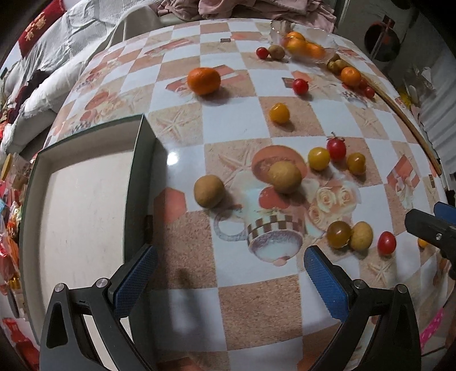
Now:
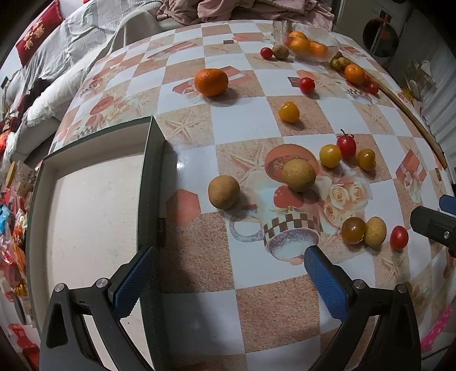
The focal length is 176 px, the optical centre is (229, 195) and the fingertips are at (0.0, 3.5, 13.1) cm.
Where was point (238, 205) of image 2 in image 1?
[223, 204]
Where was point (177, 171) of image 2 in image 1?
[166, 169]
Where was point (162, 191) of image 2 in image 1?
[151, 189]
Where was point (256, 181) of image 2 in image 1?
[242, 181]
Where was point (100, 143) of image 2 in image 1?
[93, 139]
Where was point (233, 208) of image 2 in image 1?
[218, 207]
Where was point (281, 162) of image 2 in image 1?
[268, 163]
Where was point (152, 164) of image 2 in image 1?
[141, 162]
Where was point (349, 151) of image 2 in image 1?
[338, 154]
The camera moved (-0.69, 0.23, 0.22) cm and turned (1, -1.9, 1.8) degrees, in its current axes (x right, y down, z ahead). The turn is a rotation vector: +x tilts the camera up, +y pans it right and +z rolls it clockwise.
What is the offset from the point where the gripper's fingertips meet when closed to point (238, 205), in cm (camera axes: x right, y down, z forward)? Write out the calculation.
Match in image 1: (223, 204)
Lens distortion: small
Without the rotation = (223, 204) rotated by (-1, 1.9, -1.8) degrees = (229, 207)
Shift in x = 229 - 238 = -9 px, too small to triangulate
Estimated depth ≈ 14.3 cm
Right of the camera = (x - centre x) × depth / focal length = (238 - 229) × 14.3 / 176 = 0.7 cm
Down from the camera = (y - centre y) × depth / focal length = (205 - 195) × 14.3 / 176 = 0.8 cm
Offset = (right, down, depth) - fingertips = (0.7, 0.8, 14.3) - (0.0, 3.5, 13.1) = (0.7, -2.7, 1.2) cm
Between the fingers? no
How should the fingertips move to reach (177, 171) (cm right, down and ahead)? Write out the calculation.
Match in image 1: (166, 169)
Lens distortion: small
Without the rotation = (166, 169) rotated by (-1, 1.9, -1.8) degrees = (172, 174)
Shift in x = 172 - 177 = -5 px, too small to triangulate
Estimated depth ≈ 15.7 cm
Right of the camera ≈ -4.8 cm
Down from the camera ≈ -2.2 cm
Offset = (right, down, depth) - fingertips = (-4.8, -2.2, 15.7) - (0.0, 3.5, 13.1) = (-4.8, -5.7, 2.6) cm
Between the fingers? no
